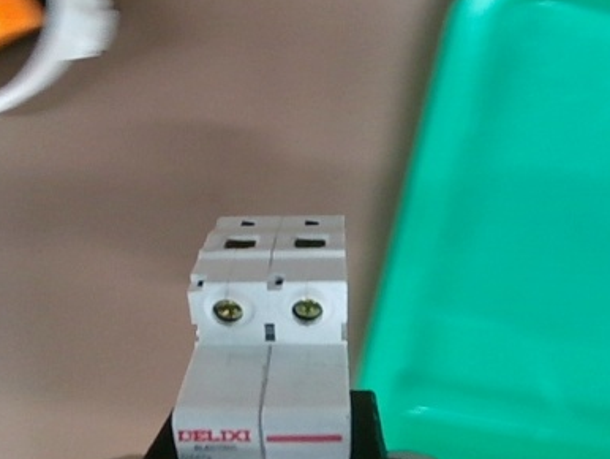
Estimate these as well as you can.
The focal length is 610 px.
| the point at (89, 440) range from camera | 366 millimetres |
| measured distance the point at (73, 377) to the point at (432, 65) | 254 millimetres |
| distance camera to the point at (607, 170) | 268 millimetres |
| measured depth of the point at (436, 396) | 329 millimetres |
